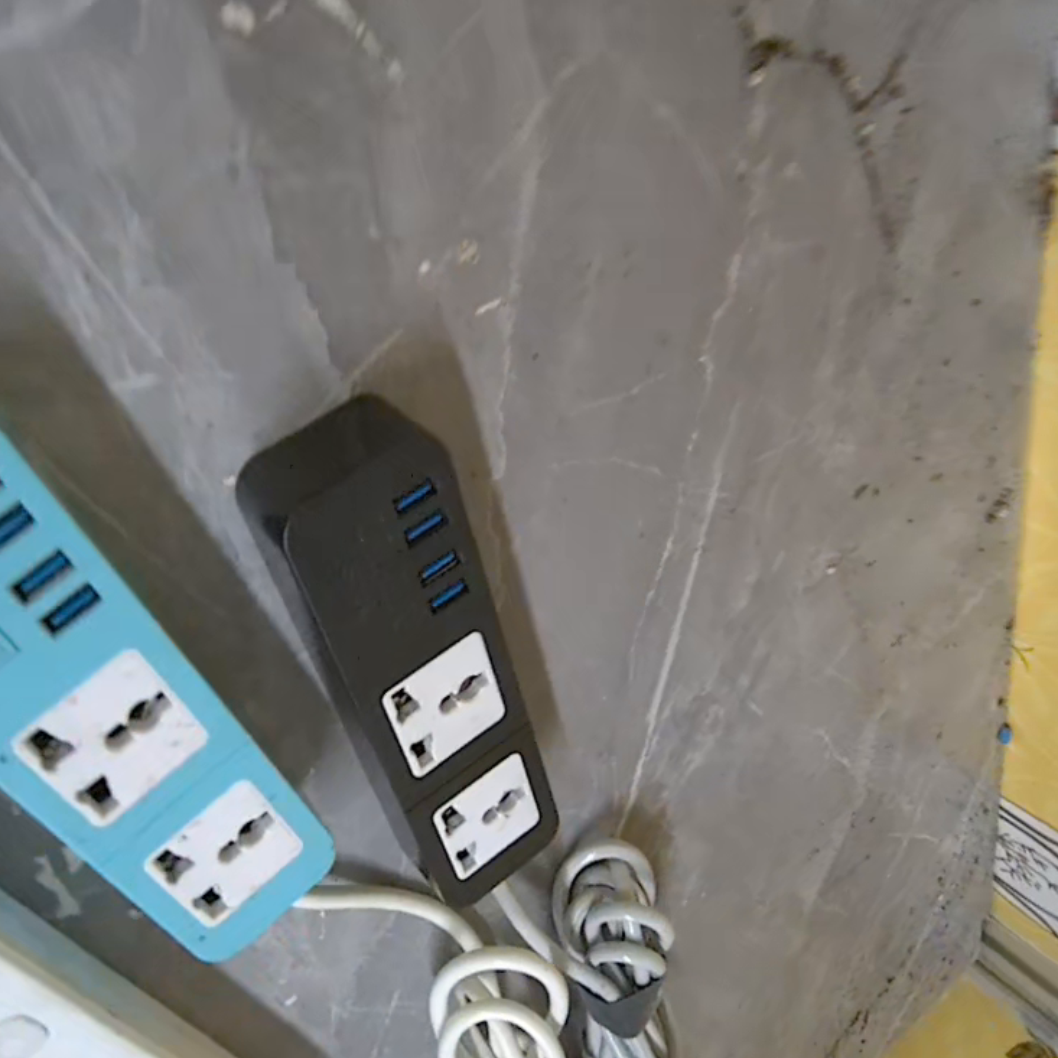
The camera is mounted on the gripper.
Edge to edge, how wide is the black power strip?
50 millimetres
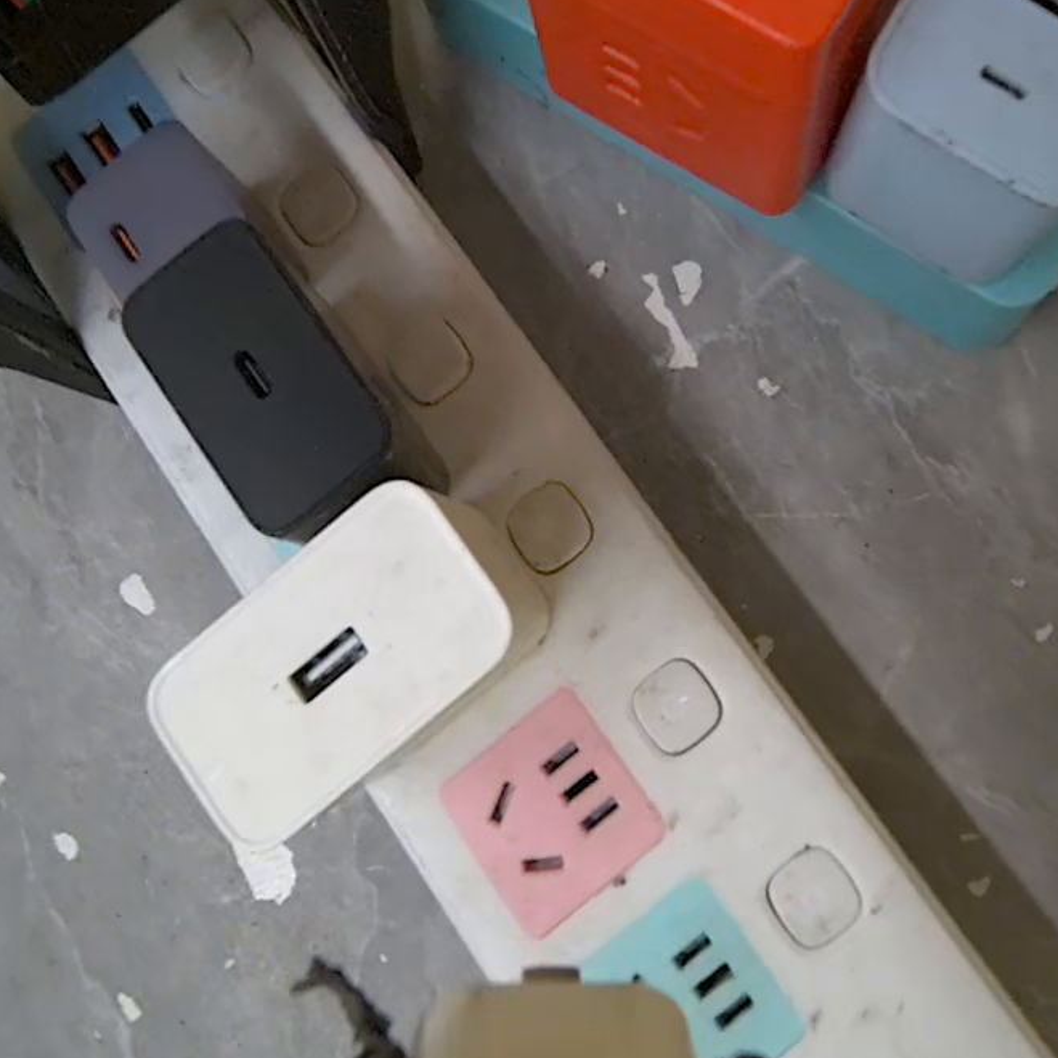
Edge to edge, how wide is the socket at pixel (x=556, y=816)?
33 millimetres
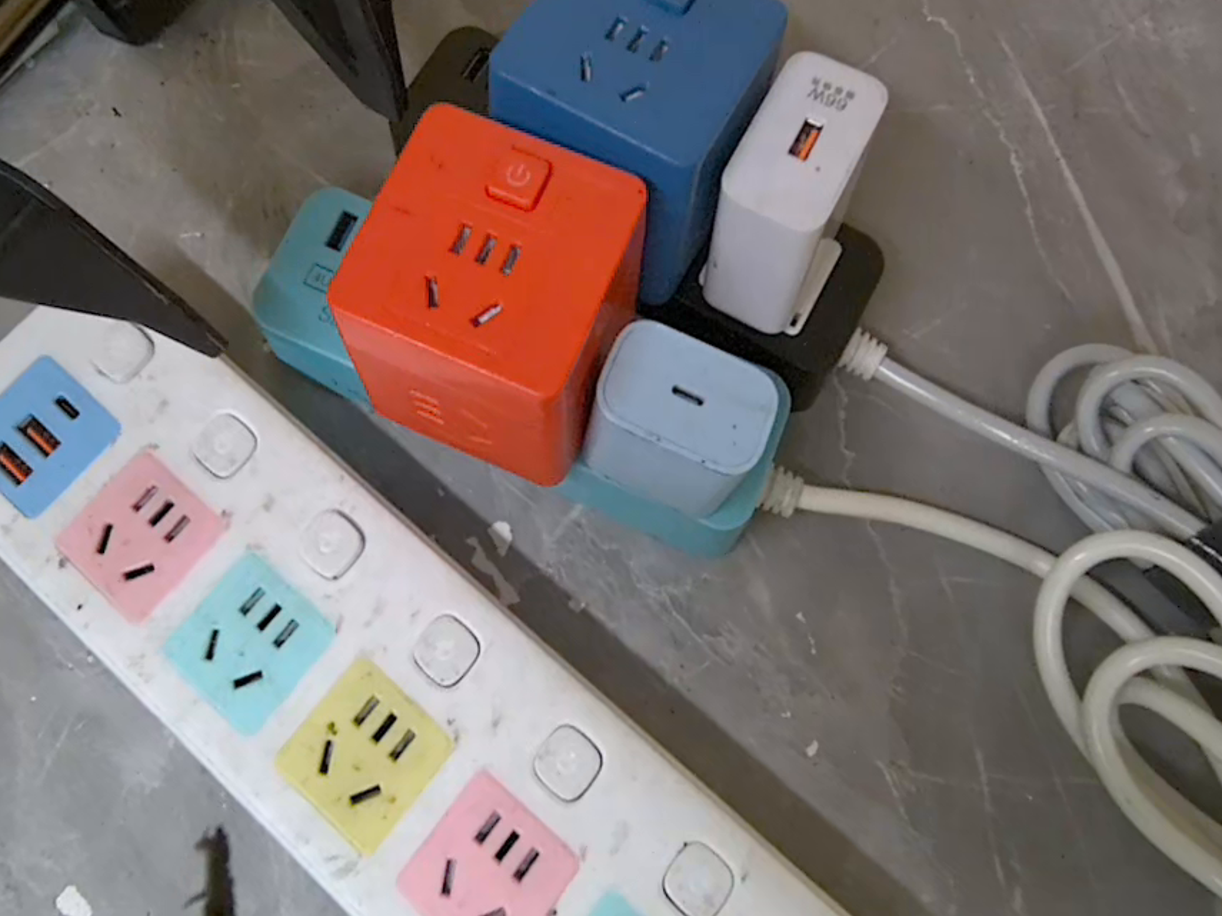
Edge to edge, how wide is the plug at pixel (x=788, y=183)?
31 millimetres
